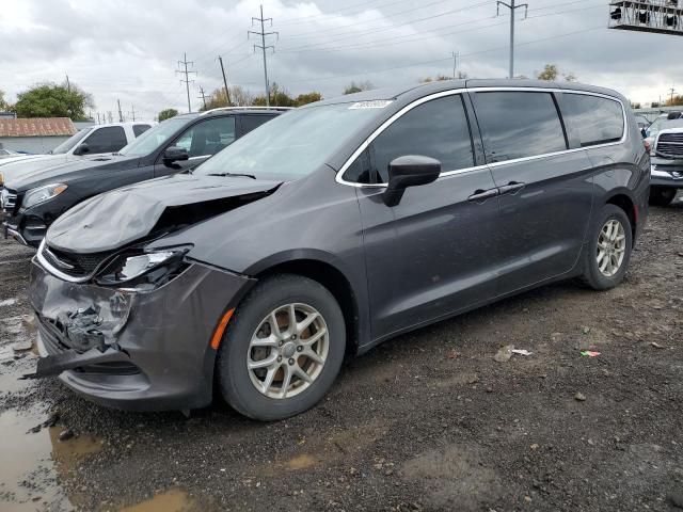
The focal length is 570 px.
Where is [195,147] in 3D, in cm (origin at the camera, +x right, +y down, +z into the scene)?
(-189, -141, 736)

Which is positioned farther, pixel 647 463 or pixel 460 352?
pixel 460 352

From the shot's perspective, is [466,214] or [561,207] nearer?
[466,214]

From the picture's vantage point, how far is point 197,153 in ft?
24.2

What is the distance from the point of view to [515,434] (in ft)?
9.25

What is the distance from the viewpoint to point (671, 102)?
240 feet

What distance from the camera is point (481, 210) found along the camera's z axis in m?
3.75

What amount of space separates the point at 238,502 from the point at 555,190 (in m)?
3.15

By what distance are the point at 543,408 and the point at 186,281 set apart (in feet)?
6.55

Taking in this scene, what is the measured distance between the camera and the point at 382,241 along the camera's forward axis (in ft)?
10.7

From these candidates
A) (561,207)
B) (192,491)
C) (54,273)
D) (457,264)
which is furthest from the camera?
(561,207)

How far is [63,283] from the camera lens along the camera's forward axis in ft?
9.53

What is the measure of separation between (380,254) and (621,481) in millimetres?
1613

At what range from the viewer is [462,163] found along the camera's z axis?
148 inches

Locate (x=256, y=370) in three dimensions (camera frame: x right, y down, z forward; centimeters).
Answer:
(-44, 59, 293)

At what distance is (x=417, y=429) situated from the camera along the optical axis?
2.90 metres

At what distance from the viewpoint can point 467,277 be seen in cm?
376

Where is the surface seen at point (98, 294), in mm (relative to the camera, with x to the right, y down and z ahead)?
(-1162, 186, 2713)

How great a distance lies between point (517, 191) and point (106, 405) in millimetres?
2904

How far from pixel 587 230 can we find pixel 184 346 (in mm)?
3406

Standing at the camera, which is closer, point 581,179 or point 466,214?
point 466,214

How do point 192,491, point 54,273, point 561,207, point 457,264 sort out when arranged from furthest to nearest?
point 561,207
point 457,264
point 54,273
point 192,491

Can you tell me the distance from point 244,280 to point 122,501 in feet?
3.59
